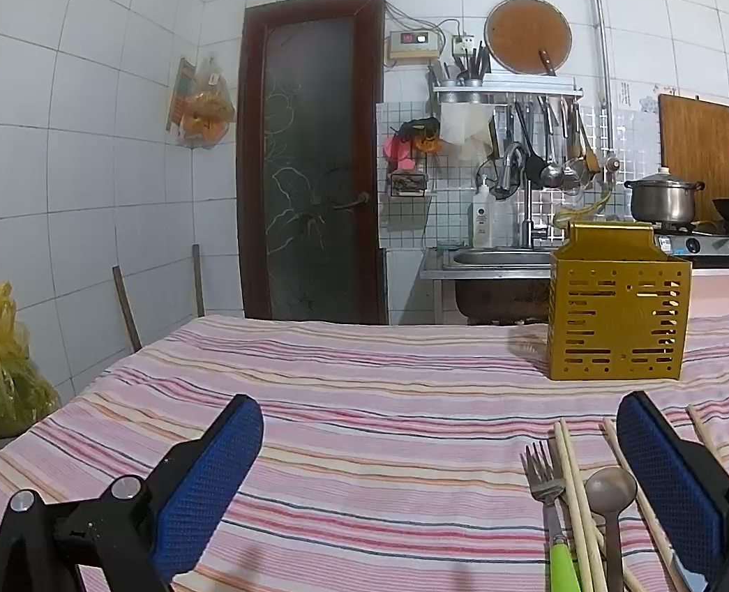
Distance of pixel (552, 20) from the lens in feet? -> 4.6
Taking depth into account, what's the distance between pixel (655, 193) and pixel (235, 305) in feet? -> 5.8
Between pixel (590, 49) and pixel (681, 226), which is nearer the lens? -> pixel (681, 226)
